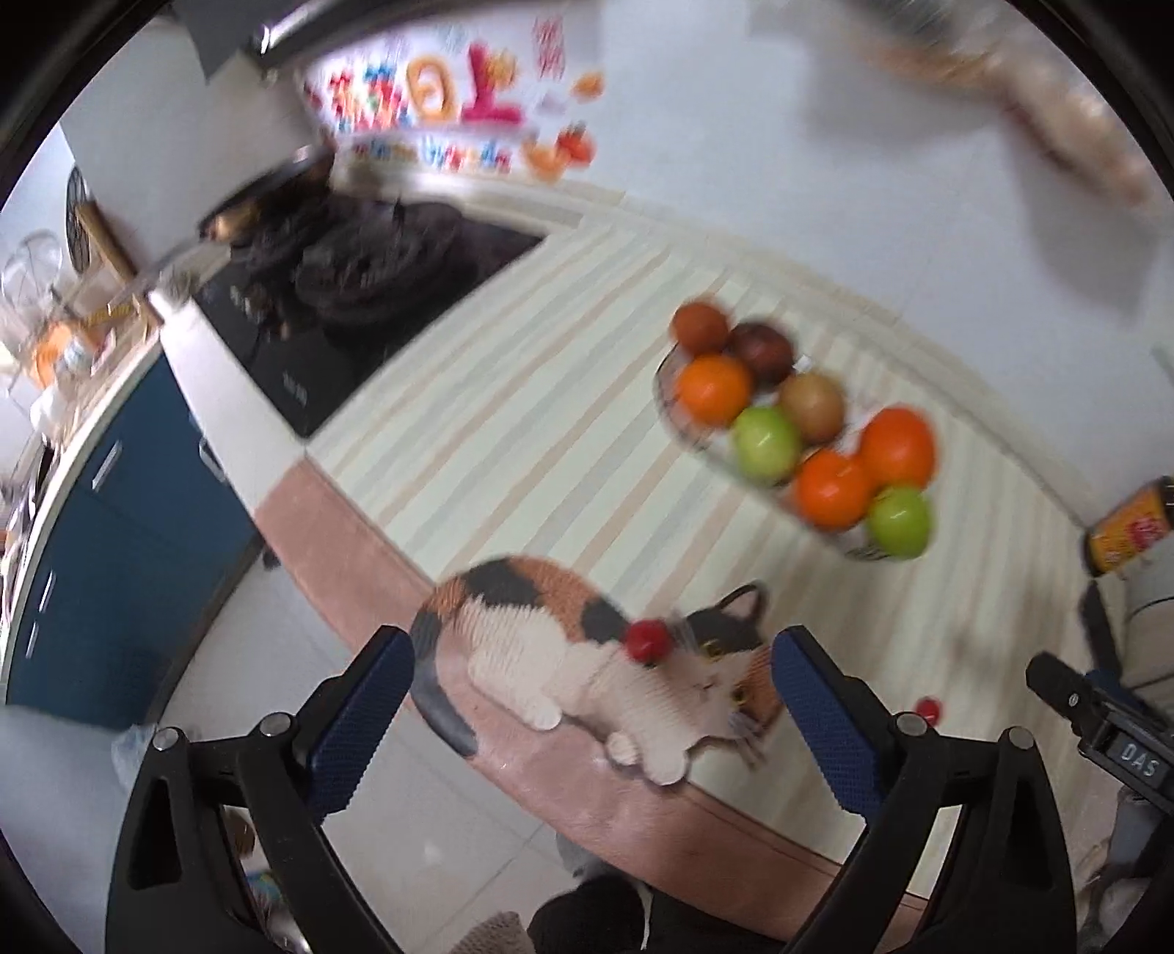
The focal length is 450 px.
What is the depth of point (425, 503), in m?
0.368
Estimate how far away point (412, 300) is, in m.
0.483
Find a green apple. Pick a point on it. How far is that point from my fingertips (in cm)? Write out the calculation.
Where the fingertips would meet: pixel (589, 616), depth ≈ 13.1 cm
Green apple: pixel (768, 445), depth ≈ 31.6 cm
Ahead = object depth - fingertip depth = 31.6 - 13.1 = 18.5 cm
Right of the fingertips ≈ 13.3 cm
Down from the fingertips ≈ -7.4 cm
Straight-line distance = sqrt(ahead^2 + right^2 + down^2) = sqrt(18.5^2 + 13.3^2 + (-7.4)^2) = 24.0 cm
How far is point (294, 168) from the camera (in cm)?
57.3
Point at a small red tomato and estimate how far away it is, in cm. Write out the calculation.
Location: (646, 641)
Edge pixels: (626, 652), (669, 630)
Apparent size = sqrt((669 - 626)^2 + (652 - 630)^2) = 48 px
True size ≈ 3.3 cm
Depth = focal length * true size / apparent size = 450 * 3.3 / 48 = 30.9 cm
